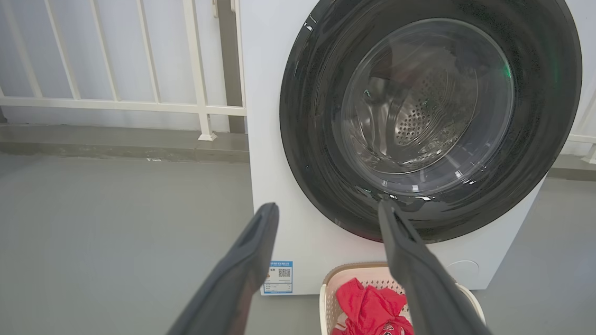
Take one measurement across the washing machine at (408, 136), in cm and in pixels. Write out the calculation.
Real size ≈ 51.1 cm
Edge pixels: (248, 136), (566, 136)
Apparent size = 566 - 248 = 318 px
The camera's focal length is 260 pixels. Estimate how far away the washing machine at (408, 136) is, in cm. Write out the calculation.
Distance from the camera = focal length · real size / apparent size = 260 · 51.1 / 318 = 41.8 cm
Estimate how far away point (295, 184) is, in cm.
45.7
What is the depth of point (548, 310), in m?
0.634
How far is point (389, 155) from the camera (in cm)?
49.5
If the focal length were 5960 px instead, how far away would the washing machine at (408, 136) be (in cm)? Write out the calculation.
Distance from the camera = focal length · real size / apparent size = 5960 · 51.1 / 318 = 957.7 cm
